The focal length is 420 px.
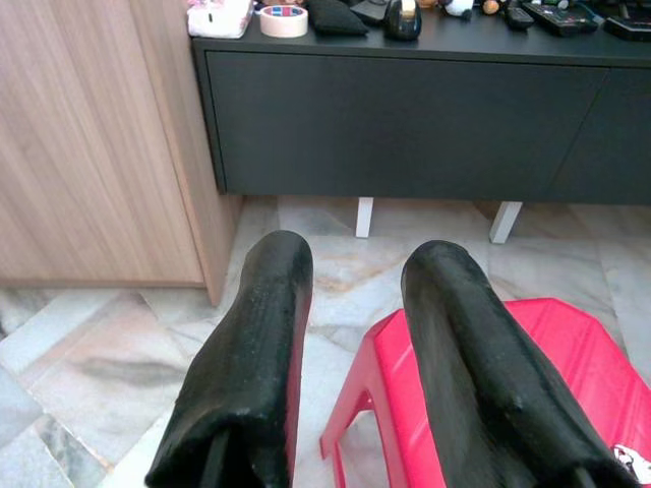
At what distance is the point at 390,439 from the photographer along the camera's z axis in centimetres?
38.7

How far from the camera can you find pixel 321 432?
802 mm

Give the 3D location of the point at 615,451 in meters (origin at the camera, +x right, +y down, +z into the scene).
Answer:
(0.256, 0.188, 0.365)

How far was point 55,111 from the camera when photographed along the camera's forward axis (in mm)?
659

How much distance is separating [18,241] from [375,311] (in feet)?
2.643

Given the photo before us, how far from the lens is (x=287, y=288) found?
7.8 cm

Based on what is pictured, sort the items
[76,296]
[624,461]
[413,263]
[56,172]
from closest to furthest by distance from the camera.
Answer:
[413,263]
[624,461]
[56,172]
[76,296]

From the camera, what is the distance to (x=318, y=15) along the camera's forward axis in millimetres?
807

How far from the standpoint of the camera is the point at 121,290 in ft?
3.423

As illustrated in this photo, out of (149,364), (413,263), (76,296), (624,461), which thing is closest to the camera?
(413,263)

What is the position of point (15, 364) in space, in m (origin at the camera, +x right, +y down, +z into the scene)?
(-0.673, 0.266, 0.883)

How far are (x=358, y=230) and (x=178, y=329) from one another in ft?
1.830

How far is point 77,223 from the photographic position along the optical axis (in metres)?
0.826

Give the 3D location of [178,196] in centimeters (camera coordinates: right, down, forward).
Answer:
(-28.4, -8.5, 78.2)

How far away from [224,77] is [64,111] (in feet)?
0.925

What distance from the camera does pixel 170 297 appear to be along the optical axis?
1034mm

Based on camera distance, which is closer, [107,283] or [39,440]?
[39,440]

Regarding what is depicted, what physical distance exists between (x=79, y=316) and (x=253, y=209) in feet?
1.826

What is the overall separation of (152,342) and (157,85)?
575 millimetres

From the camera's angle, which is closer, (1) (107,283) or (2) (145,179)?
(2) (145,179)

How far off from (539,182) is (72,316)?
115.5 centimetres

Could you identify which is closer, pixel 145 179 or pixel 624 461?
pixel 624 461

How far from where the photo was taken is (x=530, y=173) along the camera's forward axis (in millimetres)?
955
